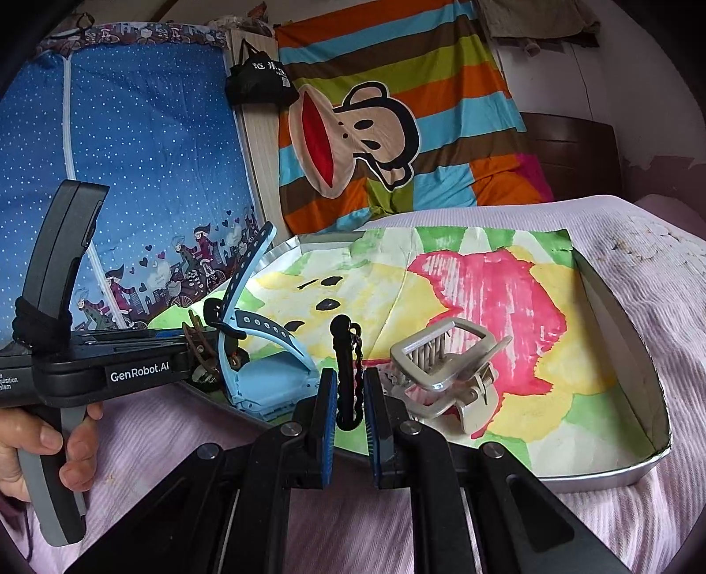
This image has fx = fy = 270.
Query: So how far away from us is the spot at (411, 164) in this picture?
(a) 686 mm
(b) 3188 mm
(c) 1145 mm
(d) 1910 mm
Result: c
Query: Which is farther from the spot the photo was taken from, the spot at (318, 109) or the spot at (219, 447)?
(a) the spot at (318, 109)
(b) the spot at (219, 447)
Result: a
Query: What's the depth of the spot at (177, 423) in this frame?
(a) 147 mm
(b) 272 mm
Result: a
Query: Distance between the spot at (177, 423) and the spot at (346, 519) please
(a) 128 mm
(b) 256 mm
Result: a
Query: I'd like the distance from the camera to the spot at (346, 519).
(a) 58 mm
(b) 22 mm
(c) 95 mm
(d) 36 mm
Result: c
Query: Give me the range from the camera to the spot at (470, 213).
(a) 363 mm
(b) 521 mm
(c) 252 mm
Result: a
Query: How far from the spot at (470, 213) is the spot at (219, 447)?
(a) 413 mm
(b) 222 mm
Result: a
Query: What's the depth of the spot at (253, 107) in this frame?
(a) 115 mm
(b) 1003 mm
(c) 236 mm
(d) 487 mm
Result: b
